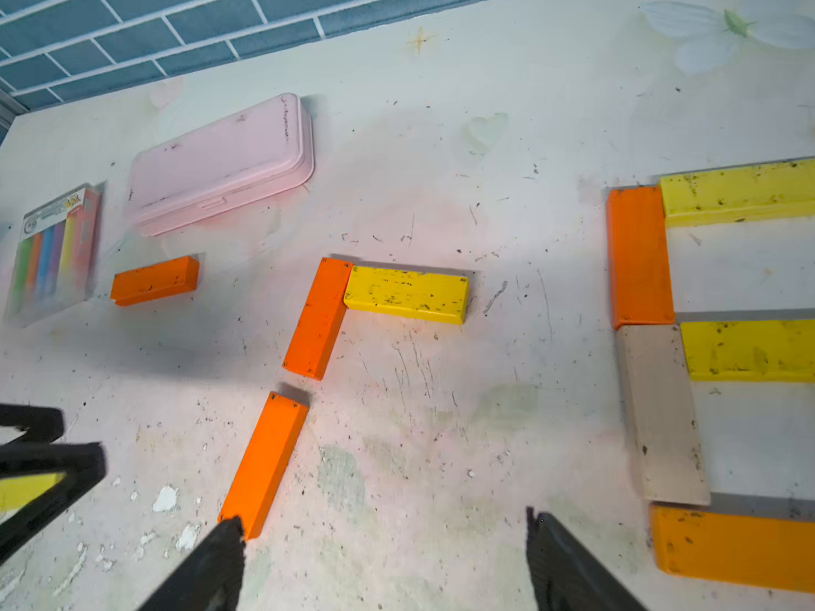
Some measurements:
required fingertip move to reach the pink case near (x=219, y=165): Left by 15.2 cm, then up by 5.1 cm, then forward by 31.5 cm
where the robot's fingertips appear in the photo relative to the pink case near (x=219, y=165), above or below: Below
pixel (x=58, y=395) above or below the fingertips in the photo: Above
